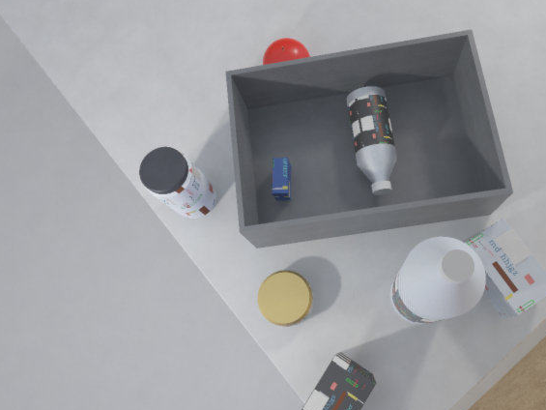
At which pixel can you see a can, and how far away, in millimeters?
(285, 298), 733 millimeters

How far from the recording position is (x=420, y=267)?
0.491 meters

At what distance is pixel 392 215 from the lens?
68.1 cm

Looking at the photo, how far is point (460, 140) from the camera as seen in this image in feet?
2.575

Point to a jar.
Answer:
[177,182]

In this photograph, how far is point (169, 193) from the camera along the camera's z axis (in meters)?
0.705

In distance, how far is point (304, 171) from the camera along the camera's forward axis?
0.817 m

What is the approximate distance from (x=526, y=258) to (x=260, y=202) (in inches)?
16.39

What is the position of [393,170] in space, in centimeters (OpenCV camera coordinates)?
(20.1, -5.7, 79.1)

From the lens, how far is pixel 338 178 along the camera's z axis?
2.637 ft

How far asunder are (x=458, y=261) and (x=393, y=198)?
345 mm

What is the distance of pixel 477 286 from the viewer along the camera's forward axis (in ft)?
1.589

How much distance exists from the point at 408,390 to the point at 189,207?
431mm

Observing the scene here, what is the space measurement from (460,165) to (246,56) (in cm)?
43.2

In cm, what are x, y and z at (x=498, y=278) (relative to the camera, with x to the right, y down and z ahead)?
(31.2, 10.2, 64.9)

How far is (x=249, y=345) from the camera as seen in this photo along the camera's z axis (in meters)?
1.522

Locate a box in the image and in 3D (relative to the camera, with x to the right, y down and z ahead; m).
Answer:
(281, 179), at (0.014, -0.041, 0.776)
